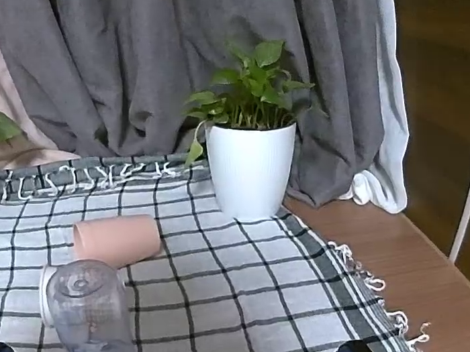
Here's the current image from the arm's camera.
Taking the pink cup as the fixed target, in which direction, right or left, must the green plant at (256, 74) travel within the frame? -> left
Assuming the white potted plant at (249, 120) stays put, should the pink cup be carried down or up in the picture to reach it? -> up
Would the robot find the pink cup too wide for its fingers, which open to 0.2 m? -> no
